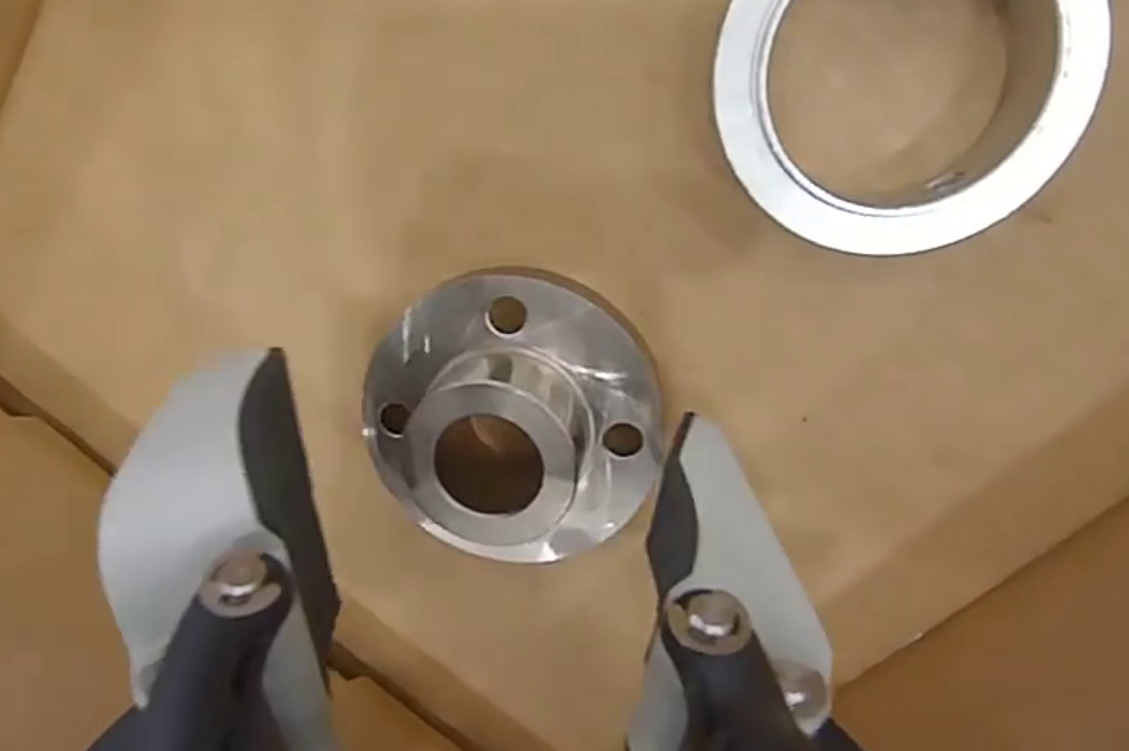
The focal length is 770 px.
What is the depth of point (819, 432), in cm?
13.1
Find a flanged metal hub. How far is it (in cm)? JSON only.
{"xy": [514, 451], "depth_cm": 13.4}
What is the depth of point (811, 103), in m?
0.112
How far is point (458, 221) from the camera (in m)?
0.133
